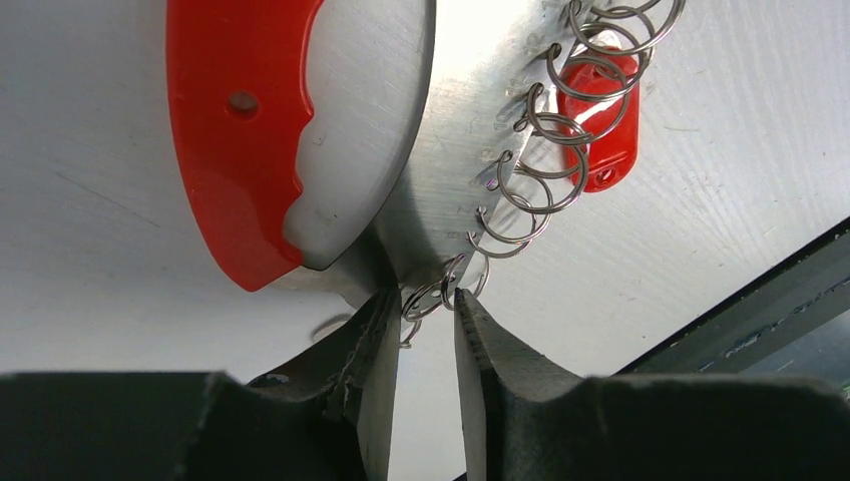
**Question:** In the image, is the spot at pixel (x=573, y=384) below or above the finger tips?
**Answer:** below

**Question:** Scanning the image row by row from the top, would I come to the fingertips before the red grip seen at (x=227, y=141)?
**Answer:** no

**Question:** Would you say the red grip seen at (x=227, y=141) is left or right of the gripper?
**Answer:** left

